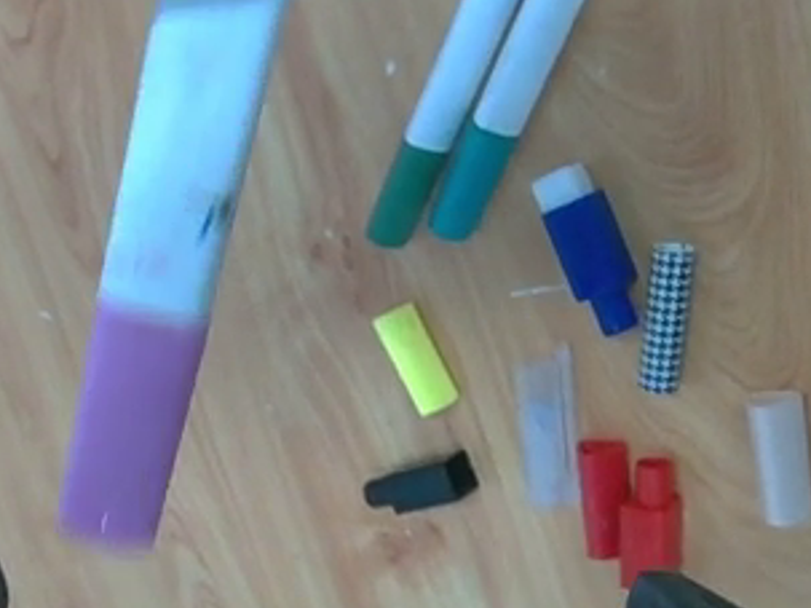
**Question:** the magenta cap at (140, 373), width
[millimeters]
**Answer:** 12 mm

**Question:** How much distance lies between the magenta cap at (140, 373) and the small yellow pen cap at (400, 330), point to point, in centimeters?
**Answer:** 19.7 cm

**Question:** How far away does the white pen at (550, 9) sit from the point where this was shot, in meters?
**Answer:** 0.263 m

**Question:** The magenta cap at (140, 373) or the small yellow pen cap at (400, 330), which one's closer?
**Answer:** the magenta cap

